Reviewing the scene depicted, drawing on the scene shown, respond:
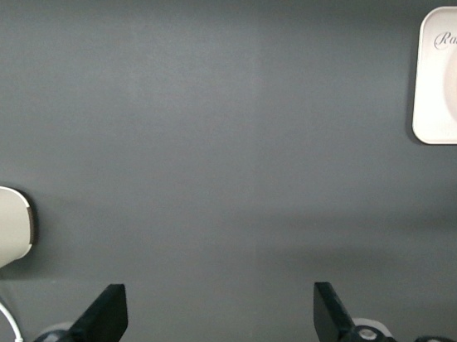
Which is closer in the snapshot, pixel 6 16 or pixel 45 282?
pixel 6 16

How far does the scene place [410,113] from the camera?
54.3 centimetres

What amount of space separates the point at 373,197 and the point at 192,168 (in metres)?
0.327

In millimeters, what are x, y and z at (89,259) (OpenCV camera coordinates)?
(-259, 166, 601)

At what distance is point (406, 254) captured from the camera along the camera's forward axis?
1.878ft

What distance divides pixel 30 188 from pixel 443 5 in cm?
77.7

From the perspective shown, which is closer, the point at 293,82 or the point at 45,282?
the point at 293,82

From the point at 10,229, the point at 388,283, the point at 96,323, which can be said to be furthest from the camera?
the point at 388,283

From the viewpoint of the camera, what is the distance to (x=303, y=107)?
0.550 metres

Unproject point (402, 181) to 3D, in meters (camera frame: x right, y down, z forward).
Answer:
(0.311, 0.019, 0.558)

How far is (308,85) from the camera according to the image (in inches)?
21.48

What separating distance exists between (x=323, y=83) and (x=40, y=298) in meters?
0.655

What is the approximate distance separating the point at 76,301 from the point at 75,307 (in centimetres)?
1.1

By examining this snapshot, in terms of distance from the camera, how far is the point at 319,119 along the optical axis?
55.1cm

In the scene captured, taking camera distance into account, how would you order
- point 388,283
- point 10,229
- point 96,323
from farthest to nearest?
point 388,283
point 10,229
point 96,323

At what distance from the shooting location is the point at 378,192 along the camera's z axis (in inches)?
22.12

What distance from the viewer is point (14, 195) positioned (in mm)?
568

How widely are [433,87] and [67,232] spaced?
2.290 ft

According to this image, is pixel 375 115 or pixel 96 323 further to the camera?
pixel 375 115

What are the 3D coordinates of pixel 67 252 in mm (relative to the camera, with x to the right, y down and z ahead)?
(-298, 151, 601)

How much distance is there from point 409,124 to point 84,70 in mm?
565

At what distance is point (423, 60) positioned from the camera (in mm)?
530

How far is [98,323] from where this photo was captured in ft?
0.403
